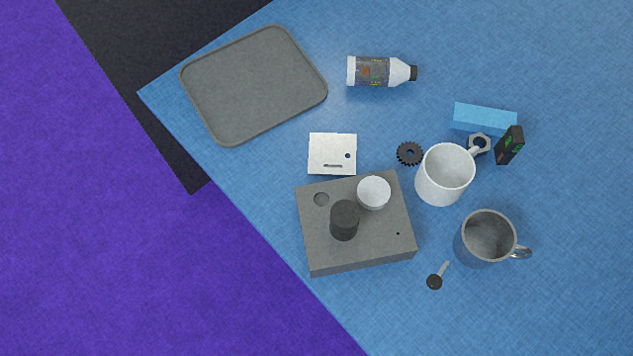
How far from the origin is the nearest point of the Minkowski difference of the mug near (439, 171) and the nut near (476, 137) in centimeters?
1.4 cm.

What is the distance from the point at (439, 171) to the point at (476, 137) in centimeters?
9.4 cm.

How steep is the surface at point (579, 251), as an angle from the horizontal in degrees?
0 degrees.

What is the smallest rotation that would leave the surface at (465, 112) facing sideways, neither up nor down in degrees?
90 degrees.

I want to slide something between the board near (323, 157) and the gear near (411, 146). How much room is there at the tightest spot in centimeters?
7.3 cm.

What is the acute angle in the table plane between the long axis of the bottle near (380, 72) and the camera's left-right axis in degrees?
3 degrees.

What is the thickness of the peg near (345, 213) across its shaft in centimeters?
4.5 cm.

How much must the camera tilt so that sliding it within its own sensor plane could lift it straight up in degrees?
66 degrees.

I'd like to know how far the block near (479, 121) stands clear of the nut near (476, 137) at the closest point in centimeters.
1.0 cm.

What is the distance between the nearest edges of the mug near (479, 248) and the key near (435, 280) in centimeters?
1.4 cm.

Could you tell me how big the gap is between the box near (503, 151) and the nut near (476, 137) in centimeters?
1.1 cm.

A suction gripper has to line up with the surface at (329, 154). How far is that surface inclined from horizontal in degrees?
0 degrees.

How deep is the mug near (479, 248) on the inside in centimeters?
6.5 cm.

